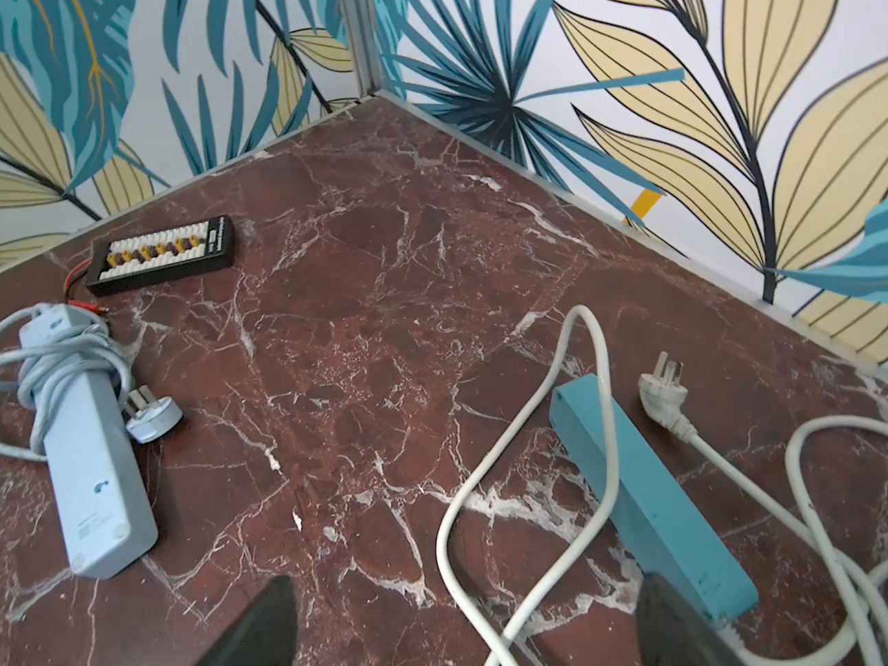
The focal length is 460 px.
When the teal power strip is moved to the plug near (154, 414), does it go right or left in the photo?

Left.

Down or up: in the picture, where is the plug compared with the teal power strip?

Up.

